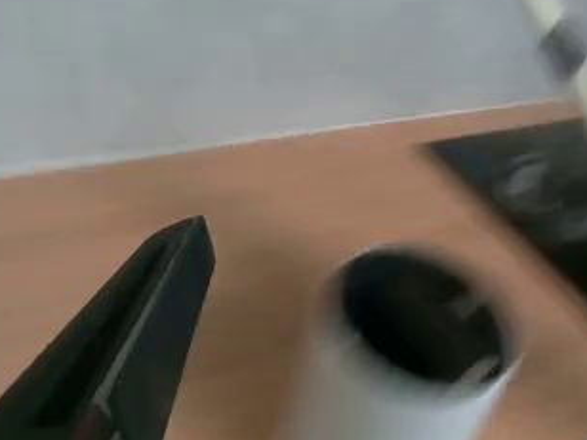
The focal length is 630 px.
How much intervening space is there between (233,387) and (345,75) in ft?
1.749

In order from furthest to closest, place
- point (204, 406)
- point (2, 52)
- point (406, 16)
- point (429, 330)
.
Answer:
1. point (406, 16)
2. point (2, 52)
3. point (204, 406)
4. point (429, 330)

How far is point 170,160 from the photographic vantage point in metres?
0.836

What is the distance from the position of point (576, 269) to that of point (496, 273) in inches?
5.47

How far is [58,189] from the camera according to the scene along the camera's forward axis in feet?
2.473

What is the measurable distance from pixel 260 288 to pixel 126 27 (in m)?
0.324

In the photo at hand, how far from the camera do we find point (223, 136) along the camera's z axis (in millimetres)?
897

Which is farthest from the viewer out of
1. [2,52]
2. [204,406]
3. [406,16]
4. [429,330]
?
[406,16]

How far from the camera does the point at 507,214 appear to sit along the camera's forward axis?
0.895m

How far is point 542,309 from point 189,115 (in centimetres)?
52.3

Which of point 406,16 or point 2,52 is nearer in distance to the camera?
point 2,52

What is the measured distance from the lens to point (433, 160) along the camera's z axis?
3.176 ft

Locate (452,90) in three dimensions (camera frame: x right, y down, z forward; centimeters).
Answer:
(28.7, -23.2, 109.0)

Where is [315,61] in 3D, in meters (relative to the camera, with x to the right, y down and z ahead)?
(0.035, -0.221, 0.889)

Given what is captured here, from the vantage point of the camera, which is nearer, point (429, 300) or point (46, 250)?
point (429, 300)

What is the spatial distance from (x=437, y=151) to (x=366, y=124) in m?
0.125

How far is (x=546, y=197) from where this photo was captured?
0.957 m

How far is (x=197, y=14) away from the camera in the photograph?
75.8 centimetres

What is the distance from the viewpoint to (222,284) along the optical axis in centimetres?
68.0

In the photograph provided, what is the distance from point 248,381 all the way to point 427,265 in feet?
0.741

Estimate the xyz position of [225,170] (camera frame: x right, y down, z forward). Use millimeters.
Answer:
(-83, -64, 843)

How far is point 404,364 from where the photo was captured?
417 mm

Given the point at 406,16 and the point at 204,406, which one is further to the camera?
the point at 406,16
